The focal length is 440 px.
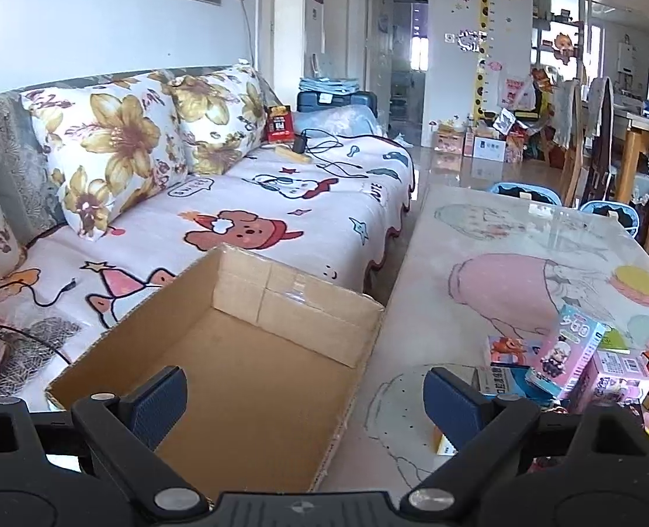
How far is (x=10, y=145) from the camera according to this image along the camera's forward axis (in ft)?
2.536

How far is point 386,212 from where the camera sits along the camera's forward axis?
4.075 feet

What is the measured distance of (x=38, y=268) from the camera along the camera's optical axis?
0.659 meters

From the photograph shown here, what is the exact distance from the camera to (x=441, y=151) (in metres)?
3.856

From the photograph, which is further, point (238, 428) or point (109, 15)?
point (109, 15)

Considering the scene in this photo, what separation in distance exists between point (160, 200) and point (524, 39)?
3692 mm

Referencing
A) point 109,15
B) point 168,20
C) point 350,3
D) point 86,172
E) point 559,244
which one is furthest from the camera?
point 350,3

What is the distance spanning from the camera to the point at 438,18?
347.6 centimetres

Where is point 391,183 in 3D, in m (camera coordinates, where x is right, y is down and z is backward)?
(0.217, -0.258, -1.385)

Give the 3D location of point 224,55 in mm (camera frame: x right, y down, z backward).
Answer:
(-444, -935, -1765)

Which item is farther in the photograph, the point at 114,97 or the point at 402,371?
the point at 114,97

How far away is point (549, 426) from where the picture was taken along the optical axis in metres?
0.084

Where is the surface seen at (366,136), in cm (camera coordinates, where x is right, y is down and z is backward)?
(17.8, -53.3, -178.1)

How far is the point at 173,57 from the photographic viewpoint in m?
1.457

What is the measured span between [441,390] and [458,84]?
4.113 m

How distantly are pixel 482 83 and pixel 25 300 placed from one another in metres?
3.962

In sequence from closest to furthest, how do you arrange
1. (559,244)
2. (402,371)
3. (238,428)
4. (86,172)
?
1. (238,428)
2. (402,371)
3. (559,244)
4. (86,172)

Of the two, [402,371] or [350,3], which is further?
[350,3]

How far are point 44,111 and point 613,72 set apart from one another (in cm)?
503.2

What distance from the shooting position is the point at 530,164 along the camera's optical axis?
367.7 centimetres

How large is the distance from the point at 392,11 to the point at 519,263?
440.1cm

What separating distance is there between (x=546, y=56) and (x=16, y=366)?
15.946 ft

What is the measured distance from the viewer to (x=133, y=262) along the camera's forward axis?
73.9 centimetres
